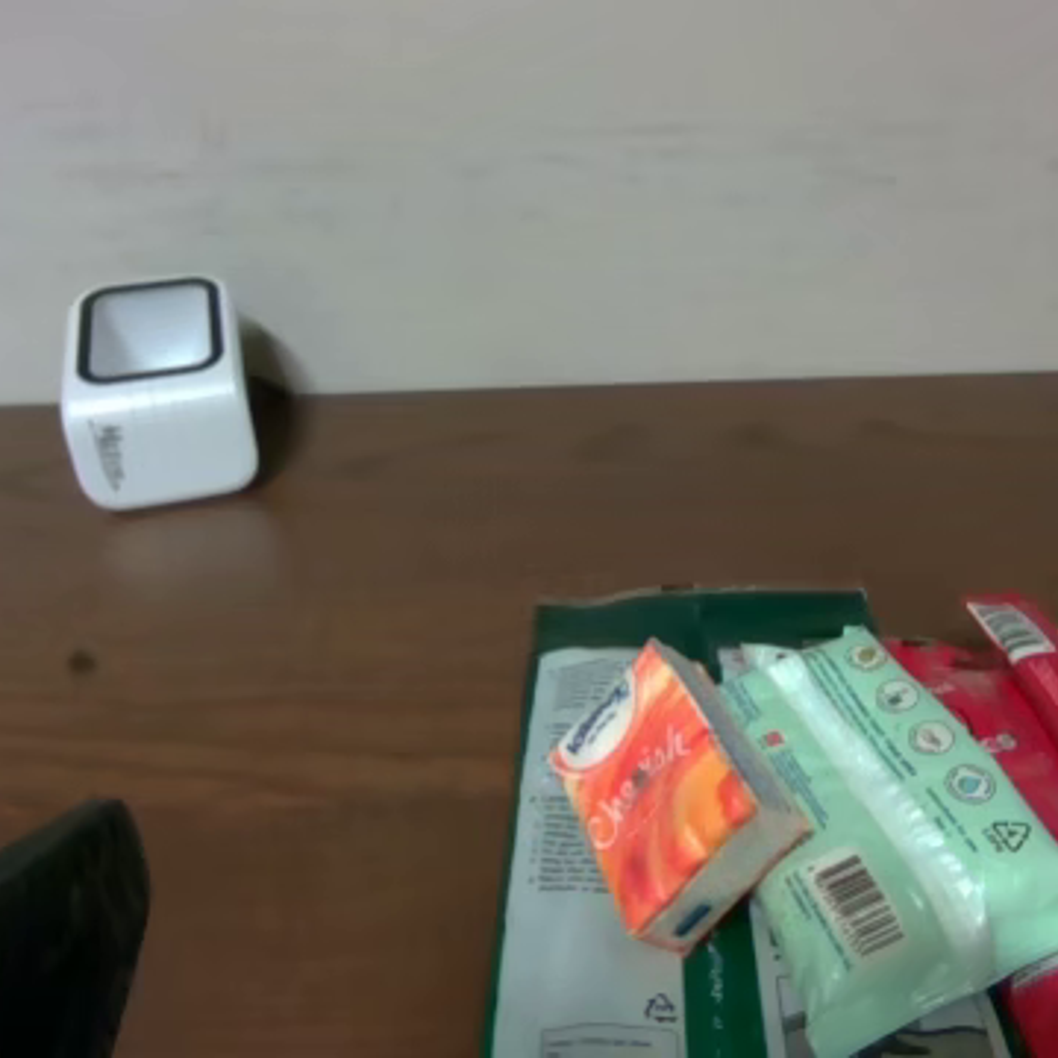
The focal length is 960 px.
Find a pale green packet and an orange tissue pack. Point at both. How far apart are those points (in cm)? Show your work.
Pale green packet: at (930, 894), depth ≈ 23.9 cm
Orange tissue pack: at (689, 812), depth ≈ 24.7 cm
Offset in the image plane ≈ 6.3 cm
Depth offset = 24.7 − 23.9 = 0.8 cm
Distance = √(offset in the image plane² + depth offset²) = √(6.3² + 0.8²) = 6.4 cm
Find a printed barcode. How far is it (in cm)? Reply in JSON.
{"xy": [844, 883], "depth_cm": 24.5}
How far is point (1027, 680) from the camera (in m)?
0.300
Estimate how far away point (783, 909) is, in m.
0.247
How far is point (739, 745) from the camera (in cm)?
26.2
